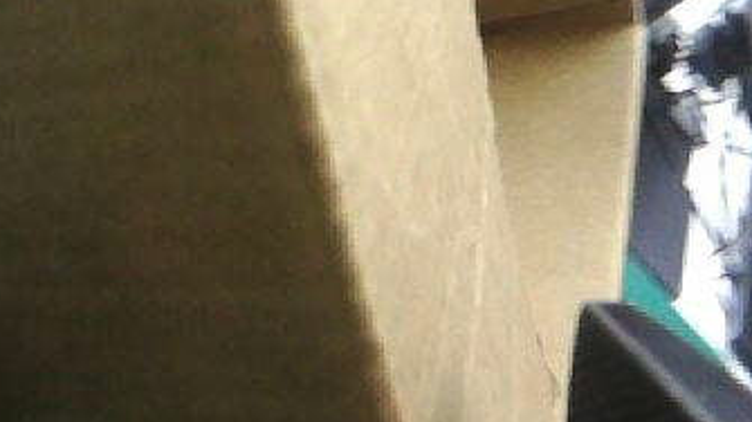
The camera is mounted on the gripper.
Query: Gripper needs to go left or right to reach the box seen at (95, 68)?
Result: left
